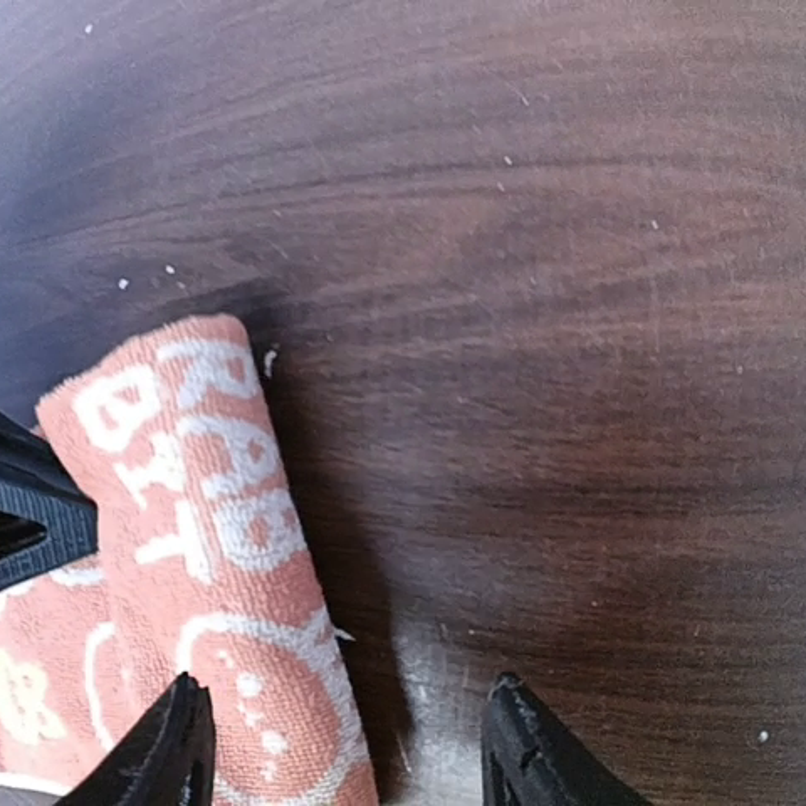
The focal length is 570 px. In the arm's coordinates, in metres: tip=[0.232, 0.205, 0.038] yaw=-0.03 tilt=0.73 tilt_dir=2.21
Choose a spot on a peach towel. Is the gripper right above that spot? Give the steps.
Peach towel: at (198, 586)
Spot straight below the gripper: (411, 656)
Gap right in the image: about -0.037 m
Gap up in the image: about 0.019 m
Image right, in the arm's axes = (cos(yaw), sin(yaw)) = (cos(-0.03), sin(-0.03)) = (1.000, -0.030)
Image up, in the arm's axes = (-sin(yaw), cos(yaw)) = (0.030, 1.000)
Move = gap right * image right + gap up * image up = -0.037 * (1.000, -0.030) + 0.019 * (0.030, 1.000) = (-0.036, 0.020) m
New position = tip + move = (0.232, 0.205) + (-0.036, 0.020) = (0.196, 0.225) m
Distance to move = sqrt((-0.036)^2 + 0.020^2) = 0.041 m
Lined up (within 0.02 m)? 0.041 >= 0.02, so no
